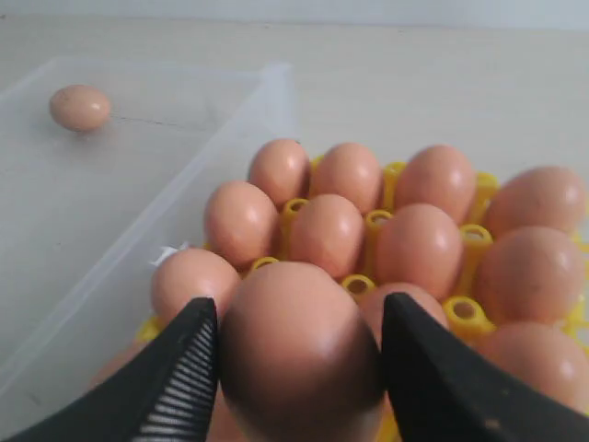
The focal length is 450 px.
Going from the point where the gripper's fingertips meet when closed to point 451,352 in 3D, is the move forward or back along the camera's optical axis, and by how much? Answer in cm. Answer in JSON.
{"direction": "back", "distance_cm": 3.4}

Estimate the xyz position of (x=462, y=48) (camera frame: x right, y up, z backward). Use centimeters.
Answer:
(17.3, 15.8, -46.6)

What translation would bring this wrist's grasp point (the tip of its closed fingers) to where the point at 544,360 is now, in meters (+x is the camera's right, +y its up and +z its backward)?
(0.085, -0.020, -0.037)

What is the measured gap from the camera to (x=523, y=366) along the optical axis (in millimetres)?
159

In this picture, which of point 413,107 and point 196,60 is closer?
point 413,107

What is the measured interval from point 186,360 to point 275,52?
0.467m

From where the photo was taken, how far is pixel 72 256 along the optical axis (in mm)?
322

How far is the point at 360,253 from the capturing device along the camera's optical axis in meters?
0.227

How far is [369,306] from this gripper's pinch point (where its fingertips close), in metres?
0.074

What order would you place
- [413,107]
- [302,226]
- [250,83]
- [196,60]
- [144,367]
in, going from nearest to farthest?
[144,367] < [302,226] < [250,83] < [413,107] < [196,60]

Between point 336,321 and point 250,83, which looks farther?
point 250,83

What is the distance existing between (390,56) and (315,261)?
12.67 inches

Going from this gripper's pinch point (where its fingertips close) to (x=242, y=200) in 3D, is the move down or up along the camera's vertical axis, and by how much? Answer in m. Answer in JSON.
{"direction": "up", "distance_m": 0.035}

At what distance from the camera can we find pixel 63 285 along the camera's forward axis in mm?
304

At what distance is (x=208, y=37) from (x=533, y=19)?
1.185 feet

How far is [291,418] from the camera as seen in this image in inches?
3.75

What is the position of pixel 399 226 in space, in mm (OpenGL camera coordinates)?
(50, -11, -213)

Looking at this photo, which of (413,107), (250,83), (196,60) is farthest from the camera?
(196,60)

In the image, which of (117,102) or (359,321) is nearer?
(359,321)

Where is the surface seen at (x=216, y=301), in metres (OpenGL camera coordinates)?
(-0.035, -0.045, -0.209)

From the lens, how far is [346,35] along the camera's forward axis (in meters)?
0.520

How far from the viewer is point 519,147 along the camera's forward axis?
1.142 feet

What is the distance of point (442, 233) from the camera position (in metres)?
0.206

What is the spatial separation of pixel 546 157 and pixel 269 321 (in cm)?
31.1

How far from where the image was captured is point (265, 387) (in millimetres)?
97

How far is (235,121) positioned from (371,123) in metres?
0.144
